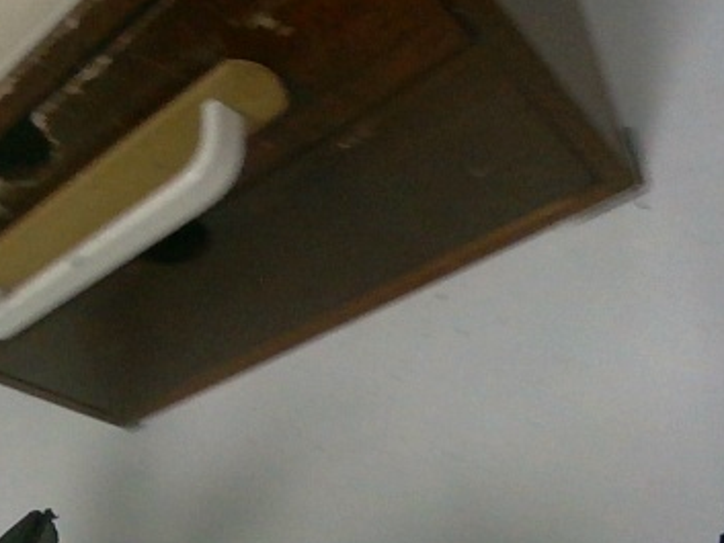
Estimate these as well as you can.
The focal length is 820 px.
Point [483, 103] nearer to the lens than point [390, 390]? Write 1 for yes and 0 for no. 1
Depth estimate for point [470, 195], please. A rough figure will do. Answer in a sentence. Point [470, 195] is at a depth of 14 inches.
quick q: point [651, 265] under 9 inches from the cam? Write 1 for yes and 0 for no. 0
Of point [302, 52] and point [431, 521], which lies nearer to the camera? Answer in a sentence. Between point [302, 52] and point [431, 521], the lens is nearest to point [302, 52].
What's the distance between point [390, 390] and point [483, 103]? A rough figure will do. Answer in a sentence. The straight-line distance between point [390, 390] and point [483, 103] is 6 inches.
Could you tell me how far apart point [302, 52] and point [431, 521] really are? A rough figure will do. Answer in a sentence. The direct distance between point [302, 52] and point [431, 521] works out to 8 inches.
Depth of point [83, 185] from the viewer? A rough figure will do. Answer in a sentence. The camera is separated from point [83, 185] by 12 inches.
